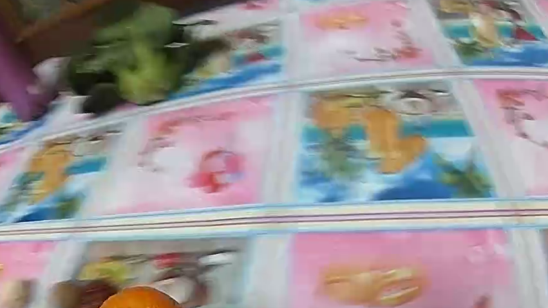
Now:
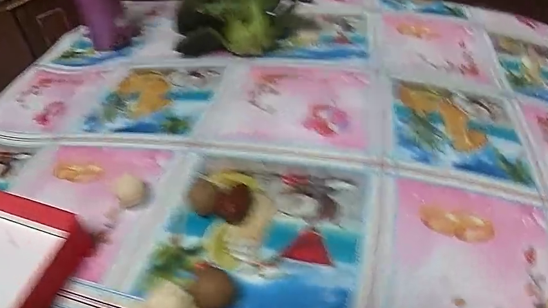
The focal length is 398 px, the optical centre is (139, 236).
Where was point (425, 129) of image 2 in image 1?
[339, 153]
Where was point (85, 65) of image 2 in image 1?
[8, 142]
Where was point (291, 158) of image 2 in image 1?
[170, 231]
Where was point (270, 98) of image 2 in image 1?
[162, 154]
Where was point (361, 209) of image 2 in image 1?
[240, 288]
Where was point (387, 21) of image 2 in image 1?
[305, 19]
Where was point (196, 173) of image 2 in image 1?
[71, 266]
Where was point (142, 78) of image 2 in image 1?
[50, 152]
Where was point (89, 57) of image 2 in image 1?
[13, 131]
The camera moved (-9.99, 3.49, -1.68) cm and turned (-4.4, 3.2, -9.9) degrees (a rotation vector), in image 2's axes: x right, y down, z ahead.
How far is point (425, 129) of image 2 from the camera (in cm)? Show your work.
Match in image 1: (339, 153)
Lens distortion: too large to triangulate
Depth ~ 24.0 cm
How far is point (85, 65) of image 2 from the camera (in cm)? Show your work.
Match in image 1: (8, 142)
Lens distortion: too large to triangulate
Depth ~ 48.4 cm
